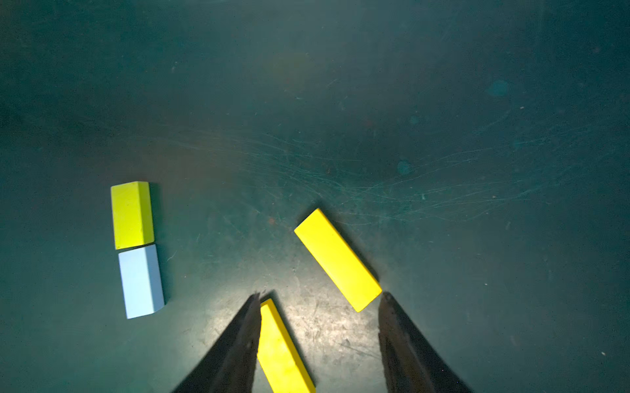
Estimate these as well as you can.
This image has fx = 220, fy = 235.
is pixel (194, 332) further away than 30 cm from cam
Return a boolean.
False

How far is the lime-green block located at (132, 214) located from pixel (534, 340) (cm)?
Around 39.8 cm, point to point.

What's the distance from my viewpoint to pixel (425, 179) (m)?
The depth is 0.217 m.

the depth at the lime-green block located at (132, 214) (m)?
Roughly 0.221 m from the viewpoint.

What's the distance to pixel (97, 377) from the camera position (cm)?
22.6 cm, roughly.

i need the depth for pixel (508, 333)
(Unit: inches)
About 8.0 in from the camera.

